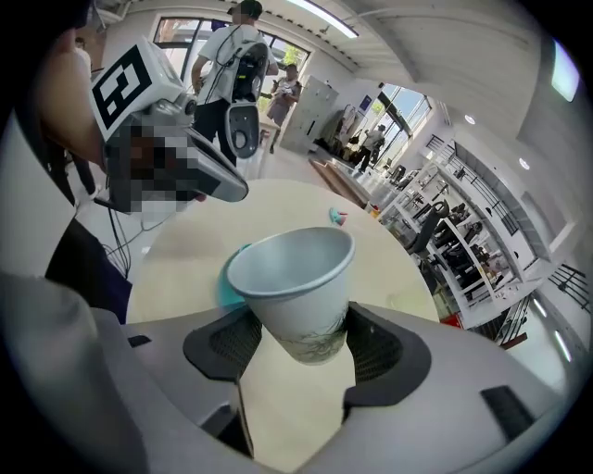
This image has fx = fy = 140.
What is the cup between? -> The gripper's two dark jaws
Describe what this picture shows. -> A gripper holds a pale cup over a round table in a bright workshop-like room, with another handheld device at the left and several people in the background.
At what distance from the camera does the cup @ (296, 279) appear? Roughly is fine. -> 4 inches
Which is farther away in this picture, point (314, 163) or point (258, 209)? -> point (314, 163)
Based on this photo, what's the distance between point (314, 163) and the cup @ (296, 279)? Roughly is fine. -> 143 inches
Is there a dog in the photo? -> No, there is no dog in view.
